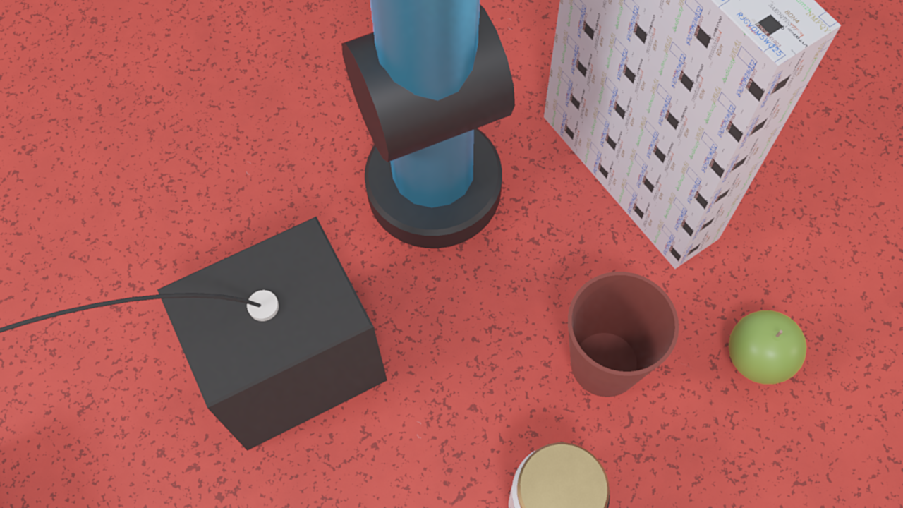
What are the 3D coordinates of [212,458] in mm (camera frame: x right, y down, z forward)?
(-197, 169, 788)

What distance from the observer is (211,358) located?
67.8 cm

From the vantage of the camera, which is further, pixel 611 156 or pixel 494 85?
pixel 611 156

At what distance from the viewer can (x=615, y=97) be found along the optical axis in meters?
0.771

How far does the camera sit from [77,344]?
83.0 cm

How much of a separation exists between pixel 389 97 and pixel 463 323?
24.0cm

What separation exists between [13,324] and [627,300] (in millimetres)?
452

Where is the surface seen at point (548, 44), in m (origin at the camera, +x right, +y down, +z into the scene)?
(0.097, -0.209, 0.954)

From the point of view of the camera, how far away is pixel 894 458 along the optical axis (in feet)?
2.561

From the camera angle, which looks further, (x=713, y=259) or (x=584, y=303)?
(x=713, y=259)

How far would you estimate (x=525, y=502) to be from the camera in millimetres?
672

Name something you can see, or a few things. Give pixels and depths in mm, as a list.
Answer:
- cup [619, 331]: 816 mm

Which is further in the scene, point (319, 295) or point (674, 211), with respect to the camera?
point (674, 211)

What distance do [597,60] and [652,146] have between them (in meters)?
0.082

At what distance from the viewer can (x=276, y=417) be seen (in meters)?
0.752

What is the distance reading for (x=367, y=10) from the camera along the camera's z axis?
975 millimetres

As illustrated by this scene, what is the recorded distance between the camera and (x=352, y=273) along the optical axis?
33.65 inches

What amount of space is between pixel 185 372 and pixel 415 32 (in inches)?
14.99
